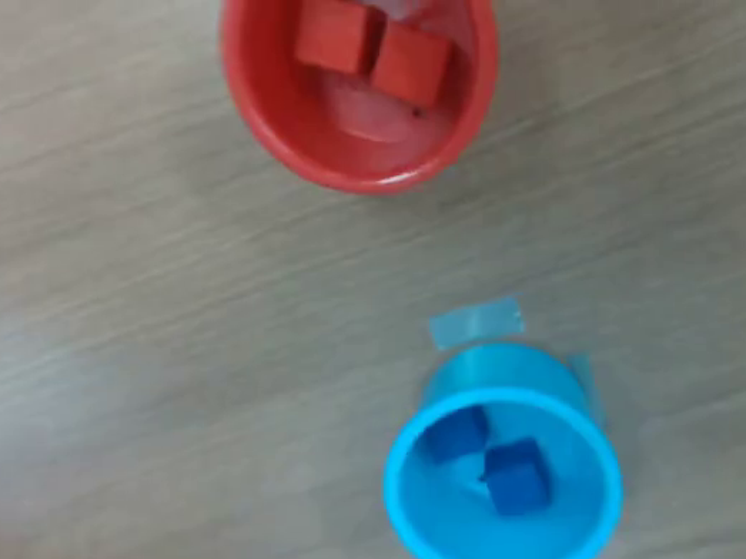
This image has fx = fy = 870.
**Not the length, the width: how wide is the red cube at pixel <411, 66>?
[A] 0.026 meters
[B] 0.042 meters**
A

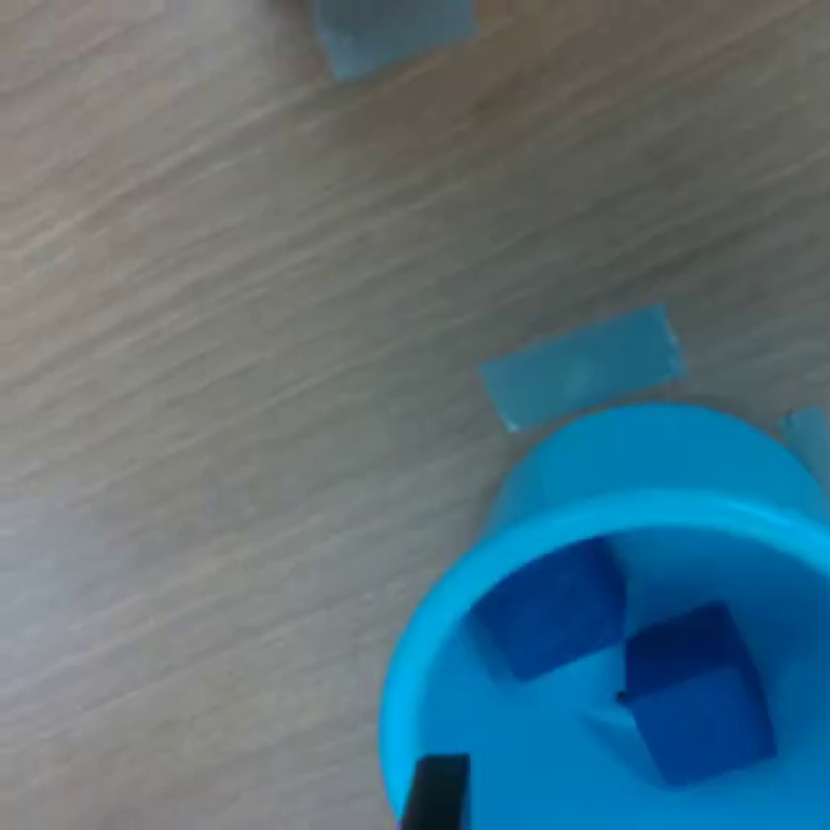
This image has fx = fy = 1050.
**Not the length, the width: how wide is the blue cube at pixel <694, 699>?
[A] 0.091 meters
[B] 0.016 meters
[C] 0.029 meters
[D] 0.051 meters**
C

